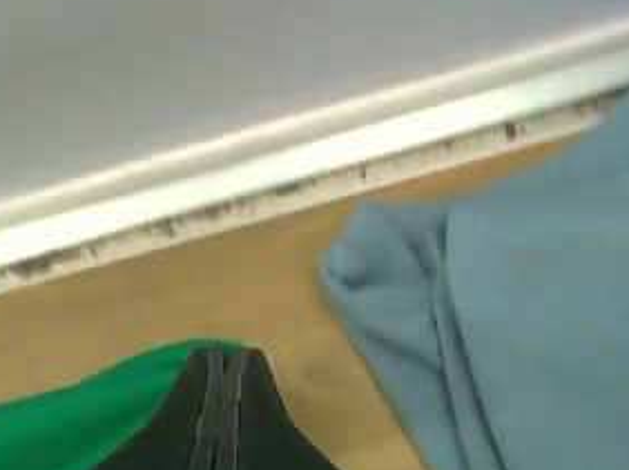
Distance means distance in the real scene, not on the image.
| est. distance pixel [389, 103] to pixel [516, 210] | 0.084 meters |
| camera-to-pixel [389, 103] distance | 0.340 meters |
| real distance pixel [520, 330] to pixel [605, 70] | 0.125 meters |
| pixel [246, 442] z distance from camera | 0.100 meters |
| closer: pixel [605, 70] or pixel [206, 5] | Pixel [206, 5] |
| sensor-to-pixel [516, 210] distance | 0.276 meters |
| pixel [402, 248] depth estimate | 0.298 meters |
